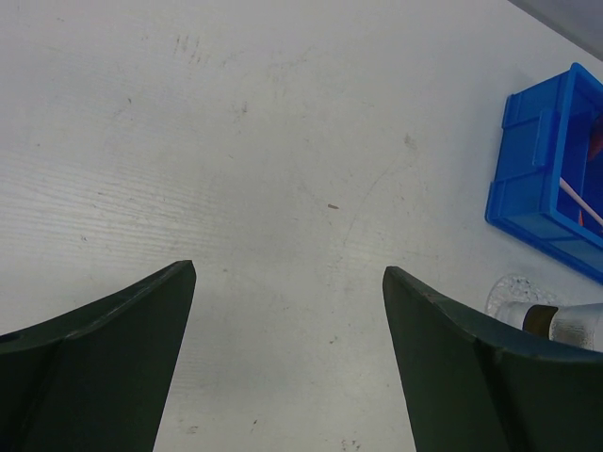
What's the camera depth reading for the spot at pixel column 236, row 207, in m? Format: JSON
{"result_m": 0.326}
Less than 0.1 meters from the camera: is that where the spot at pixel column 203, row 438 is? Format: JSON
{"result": false}
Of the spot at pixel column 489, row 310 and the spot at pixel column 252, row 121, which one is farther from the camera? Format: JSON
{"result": "spot at pixel column 489, row 310"}
